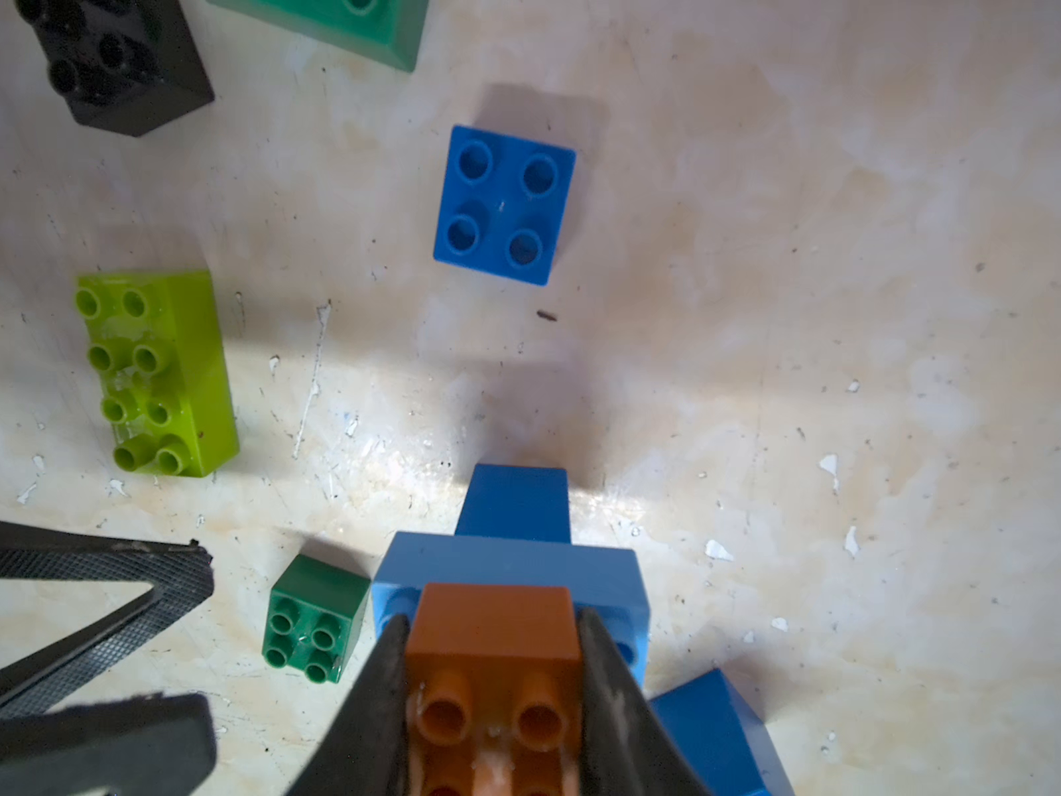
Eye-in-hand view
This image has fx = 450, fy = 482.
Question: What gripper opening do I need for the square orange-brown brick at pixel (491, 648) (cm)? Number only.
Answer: 3

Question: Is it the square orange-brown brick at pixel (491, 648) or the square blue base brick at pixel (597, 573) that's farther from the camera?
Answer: square blue base brick

